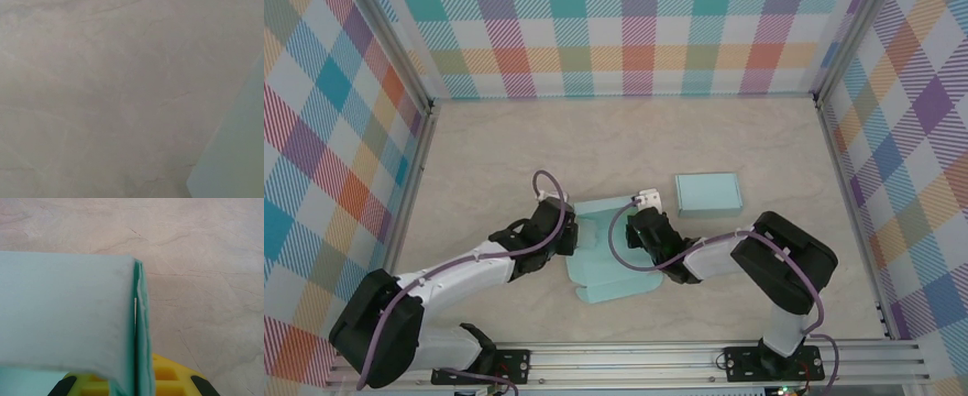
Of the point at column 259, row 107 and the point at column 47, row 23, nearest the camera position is the point at column 259, row 107.
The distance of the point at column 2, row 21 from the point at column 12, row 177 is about 0.080 m.
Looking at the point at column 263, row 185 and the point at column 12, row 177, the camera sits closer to the point at column 263, row 185.
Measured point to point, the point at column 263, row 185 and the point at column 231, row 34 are 0.109 m apart.
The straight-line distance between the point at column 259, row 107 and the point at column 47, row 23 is 0.130 m.
